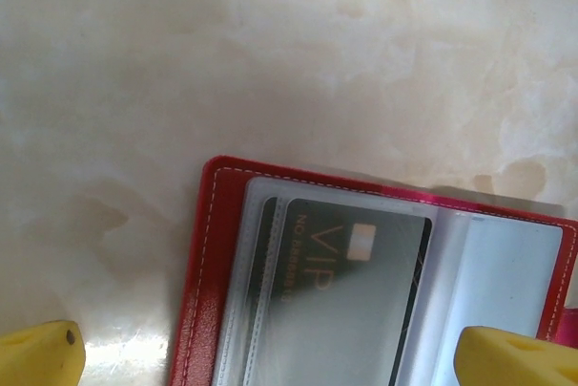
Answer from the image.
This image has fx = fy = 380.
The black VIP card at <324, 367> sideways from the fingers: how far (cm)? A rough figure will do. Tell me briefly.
Something like 2 cm to the right.
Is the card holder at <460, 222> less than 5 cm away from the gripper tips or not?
no
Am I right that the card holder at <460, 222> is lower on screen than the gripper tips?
No.
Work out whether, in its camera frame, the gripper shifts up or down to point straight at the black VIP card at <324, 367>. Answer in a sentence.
That's a move down.
